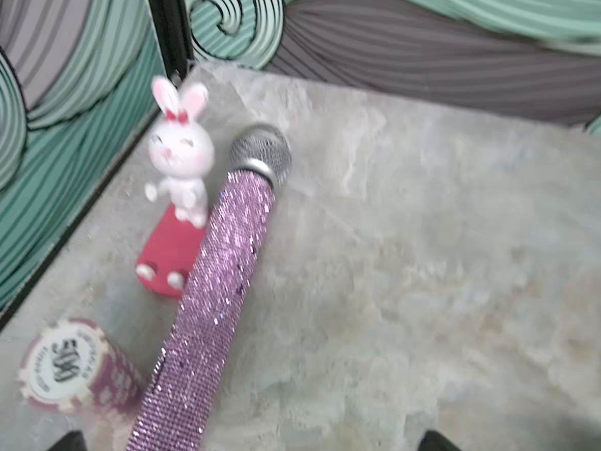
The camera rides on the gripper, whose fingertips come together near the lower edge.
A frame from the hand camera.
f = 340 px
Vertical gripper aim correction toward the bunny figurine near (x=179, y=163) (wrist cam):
up
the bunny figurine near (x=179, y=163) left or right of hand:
left
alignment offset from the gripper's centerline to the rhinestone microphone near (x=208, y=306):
left by 1.0 inches; down by 1.5 inches
